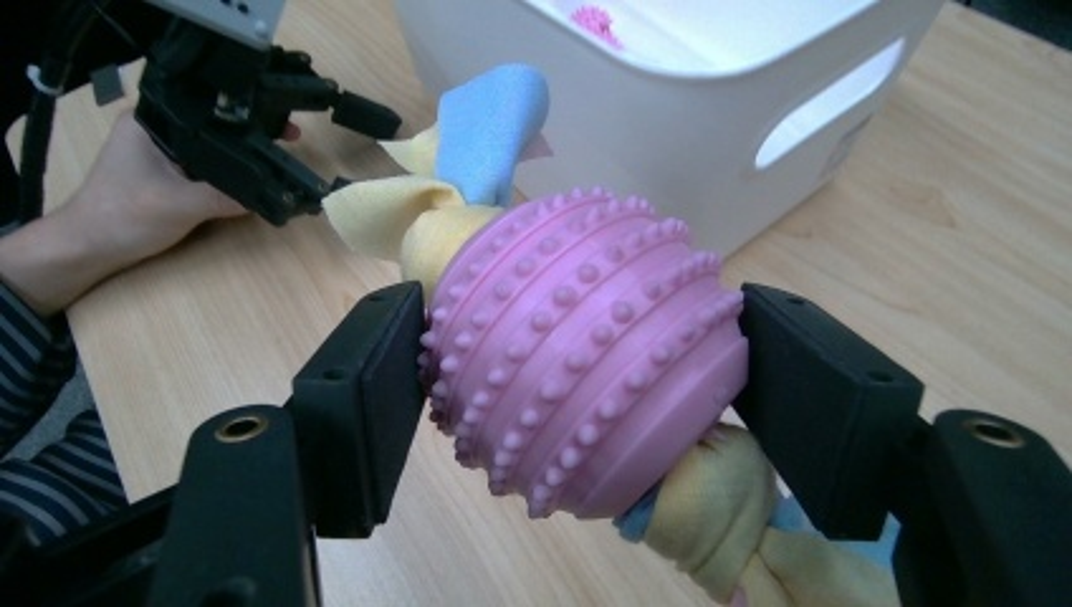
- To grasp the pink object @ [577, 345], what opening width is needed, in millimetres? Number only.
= 65
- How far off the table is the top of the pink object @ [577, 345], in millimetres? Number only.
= 173
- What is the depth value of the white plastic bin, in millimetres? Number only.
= 175
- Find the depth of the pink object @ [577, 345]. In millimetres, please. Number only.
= 95
